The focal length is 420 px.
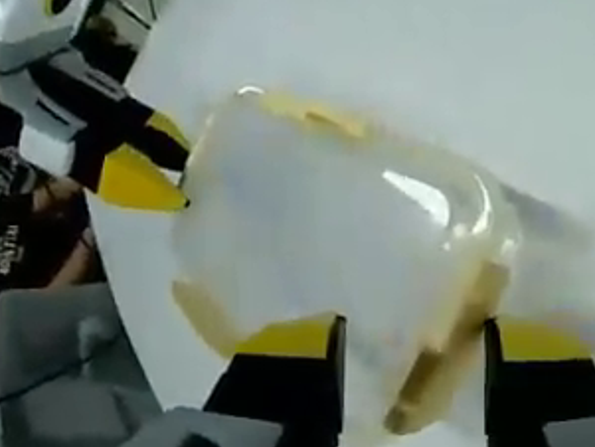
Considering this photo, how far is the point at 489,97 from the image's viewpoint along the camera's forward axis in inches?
7.30

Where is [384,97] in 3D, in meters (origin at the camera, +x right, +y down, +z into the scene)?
(0.051, -0.074, 0.237)

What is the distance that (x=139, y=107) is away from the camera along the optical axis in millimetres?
248

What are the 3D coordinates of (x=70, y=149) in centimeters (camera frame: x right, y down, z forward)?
(-12.0, -3.0, 19.2)

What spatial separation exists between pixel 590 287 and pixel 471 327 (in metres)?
0.07

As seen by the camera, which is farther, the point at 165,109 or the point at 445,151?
the point at 165,109

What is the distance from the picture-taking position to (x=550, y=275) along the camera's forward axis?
6.00 inches

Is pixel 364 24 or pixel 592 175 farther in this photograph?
pixel 364 24

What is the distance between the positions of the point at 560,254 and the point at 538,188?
0.03m

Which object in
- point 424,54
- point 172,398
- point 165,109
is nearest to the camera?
point 424,54

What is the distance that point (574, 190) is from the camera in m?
0.15

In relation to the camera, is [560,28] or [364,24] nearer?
[560,28]

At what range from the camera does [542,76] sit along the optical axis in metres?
0.17

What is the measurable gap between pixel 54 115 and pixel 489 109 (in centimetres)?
23.3

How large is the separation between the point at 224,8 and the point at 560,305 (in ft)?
1.50

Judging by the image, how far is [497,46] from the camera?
18.5 cm

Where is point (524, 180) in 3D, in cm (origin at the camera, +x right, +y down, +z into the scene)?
(10.1, -1.7, 16.7)

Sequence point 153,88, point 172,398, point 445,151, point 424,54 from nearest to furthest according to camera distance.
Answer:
point 445,151
point 424,54
point 172,398
point 153,88

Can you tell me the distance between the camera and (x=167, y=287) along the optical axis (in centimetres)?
39.1

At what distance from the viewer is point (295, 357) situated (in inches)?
3.89

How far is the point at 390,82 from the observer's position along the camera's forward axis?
0.24m

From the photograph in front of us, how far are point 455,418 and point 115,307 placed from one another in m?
0.45

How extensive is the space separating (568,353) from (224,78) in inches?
14.98
